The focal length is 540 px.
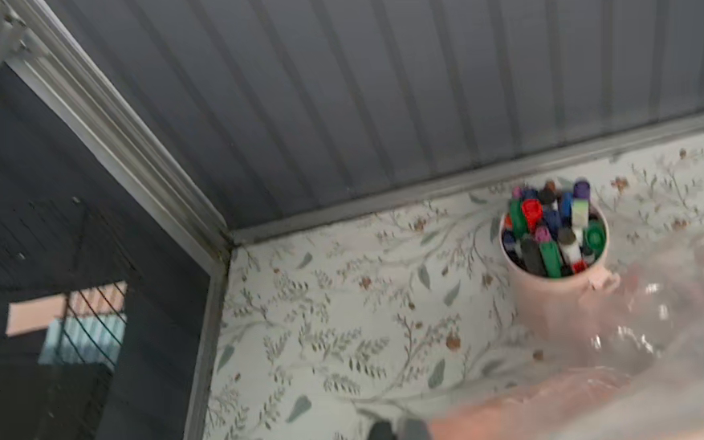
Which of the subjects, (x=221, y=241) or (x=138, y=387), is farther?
(x=221, y=241)

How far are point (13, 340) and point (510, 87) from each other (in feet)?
1.644

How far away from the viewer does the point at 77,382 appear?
348mm

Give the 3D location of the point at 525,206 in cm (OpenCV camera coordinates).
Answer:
(15.0, -1.3, 45.5)

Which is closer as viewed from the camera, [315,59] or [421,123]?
[315,59]

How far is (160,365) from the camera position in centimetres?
63.9

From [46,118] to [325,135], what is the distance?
28.4 cm

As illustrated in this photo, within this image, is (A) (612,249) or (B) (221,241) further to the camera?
(B) (221,241)

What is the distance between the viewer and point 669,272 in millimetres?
527

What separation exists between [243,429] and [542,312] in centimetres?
32.9

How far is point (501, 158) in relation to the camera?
2.259 ft

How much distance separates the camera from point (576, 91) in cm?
60.2

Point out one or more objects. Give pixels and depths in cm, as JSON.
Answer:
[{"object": "pen cup", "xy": [552, 243], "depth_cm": 43.6}]

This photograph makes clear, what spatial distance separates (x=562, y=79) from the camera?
0.588 metres

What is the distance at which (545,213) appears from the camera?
44.5cm

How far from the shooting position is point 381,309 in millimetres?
622

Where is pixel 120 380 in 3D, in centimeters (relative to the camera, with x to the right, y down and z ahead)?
(-22.5, 14.2, 58.0)

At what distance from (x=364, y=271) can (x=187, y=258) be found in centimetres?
23.0
